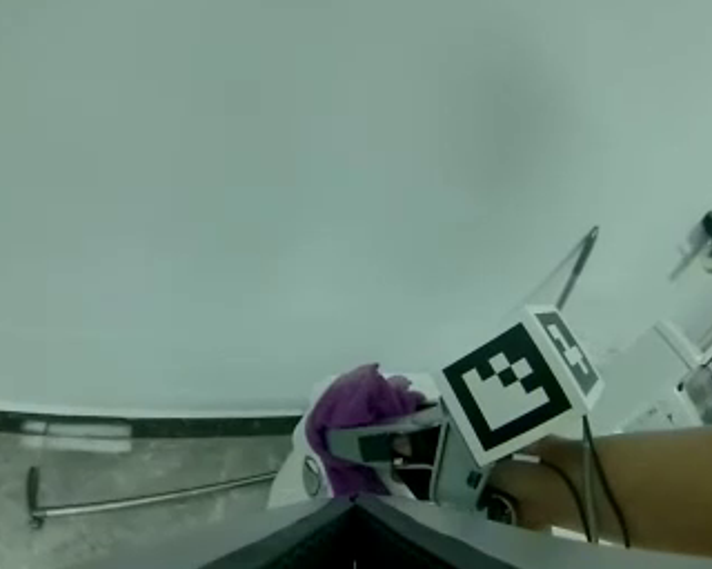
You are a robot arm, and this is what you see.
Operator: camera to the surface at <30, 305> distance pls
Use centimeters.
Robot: 36 cm from the camera.
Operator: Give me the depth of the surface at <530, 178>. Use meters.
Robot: About 0.54 m from the camera.
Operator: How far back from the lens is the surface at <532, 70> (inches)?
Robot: Around 16 in.
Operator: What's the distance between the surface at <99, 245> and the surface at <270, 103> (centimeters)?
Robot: Somewhere around 27 cm.
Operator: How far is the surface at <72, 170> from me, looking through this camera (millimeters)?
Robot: Roughly 301 mm.
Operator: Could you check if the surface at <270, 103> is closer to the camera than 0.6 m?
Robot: Yep.
